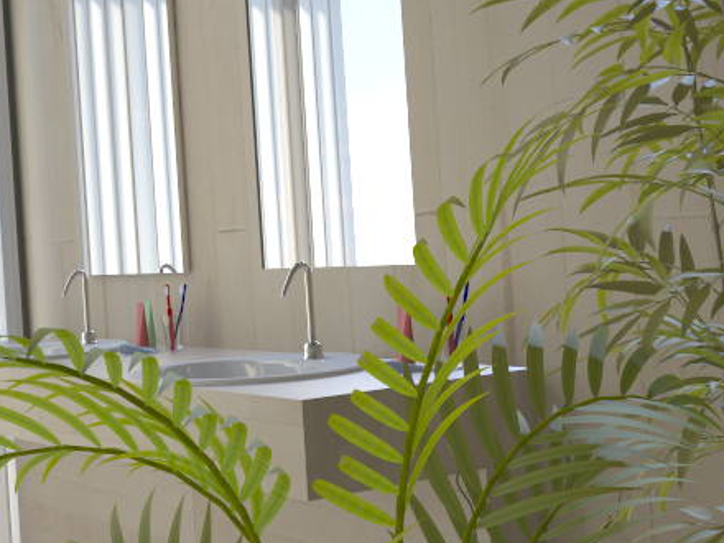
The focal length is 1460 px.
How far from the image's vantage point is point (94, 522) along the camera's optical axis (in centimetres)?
428

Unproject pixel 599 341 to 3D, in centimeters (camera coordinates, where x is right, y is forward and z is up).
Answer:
(24, 145, -7)

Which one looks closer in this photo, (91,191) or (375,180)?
(375,180)

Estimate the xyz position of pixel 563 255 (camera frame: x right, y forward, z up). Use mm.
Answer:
(379, 2732, 30)

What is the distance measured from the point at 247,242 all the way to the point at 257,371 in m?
0.51

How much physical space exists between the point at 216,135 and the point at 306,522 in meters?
1.08

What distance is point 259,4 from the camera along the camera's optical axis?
141 inches

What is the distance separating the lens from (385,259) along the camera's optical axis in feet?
10.6

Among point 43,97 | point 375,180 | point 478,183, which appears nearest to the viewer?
point 478,183

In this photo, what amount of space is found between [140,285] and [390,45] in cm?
140

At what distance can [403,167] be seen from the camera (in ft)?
10.3

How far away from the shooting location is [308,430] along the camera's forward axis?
2.53 meters

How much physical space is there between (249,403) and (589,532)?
2.23ft

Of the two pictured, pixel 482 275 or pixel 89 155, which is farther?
pixel 89 155

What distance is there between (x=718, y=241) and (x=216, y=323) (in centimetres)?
229

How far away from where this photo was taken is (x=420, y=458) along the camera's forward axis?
1.23m

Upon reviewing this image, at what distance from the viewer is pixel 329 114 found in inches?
132

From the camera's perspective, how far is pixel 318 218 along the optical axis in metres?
3.43

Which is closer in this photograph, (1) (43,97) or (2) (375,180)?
(2) (375,180)

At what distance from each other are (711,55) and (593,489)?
52.9 inches

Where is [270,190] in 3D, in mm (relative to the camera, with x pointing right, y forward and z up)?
(-226, 3604, 202)

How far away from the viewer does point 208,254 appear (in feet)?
12.7

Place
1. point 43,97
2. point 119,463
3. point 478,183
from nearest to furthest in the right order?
point 478,183, point 119,463, point 43,97
